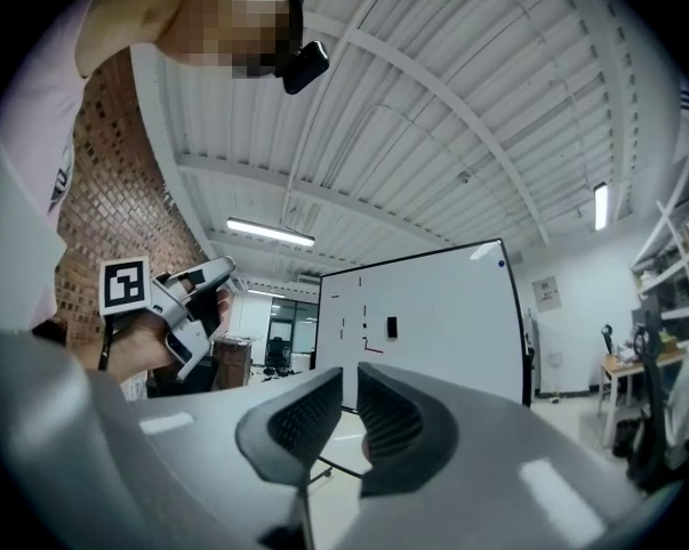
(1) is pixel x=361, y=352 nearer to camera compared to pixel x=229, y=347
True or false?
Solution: true
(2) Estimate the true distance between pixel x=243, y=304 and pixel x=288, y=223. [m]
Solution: 2.60 m
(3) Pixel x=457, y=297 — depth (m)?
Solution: 0.75 m
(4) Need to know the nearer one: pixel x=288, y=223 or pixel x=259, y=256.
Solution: pixel x=288, y=223
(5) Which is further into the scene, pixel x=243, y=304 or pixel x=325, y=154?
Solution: pixel x=243, y=304
